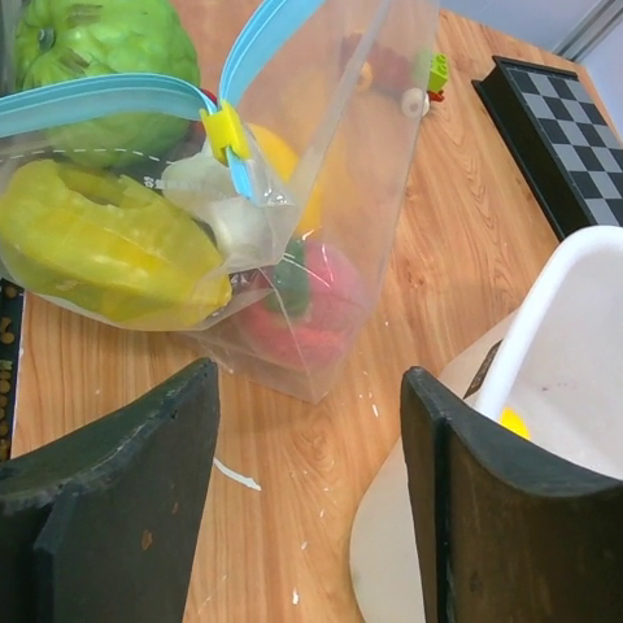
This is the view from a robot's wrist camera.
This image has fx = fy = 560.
**Question:** Where along the depth axis is the green fruit at (104, 44), counting from the camera? Give it in inches. Leave out the unit.
**Answer:** 7.8

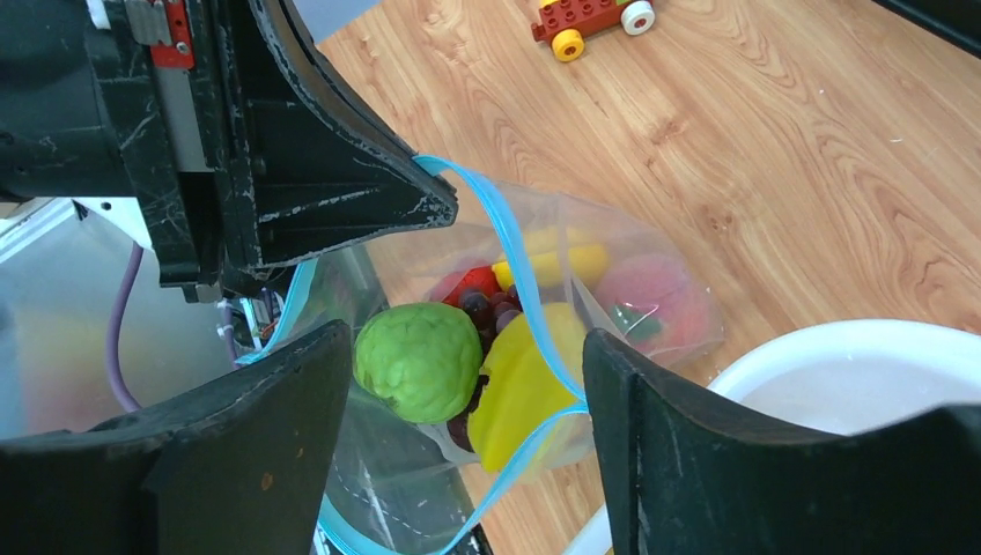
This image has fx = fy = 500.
**Question:** Where along the depth axis is the green fruit at (420, 361), counting from the camera? Give it in inches. Leave out the unit.
**Answer:** 10.4

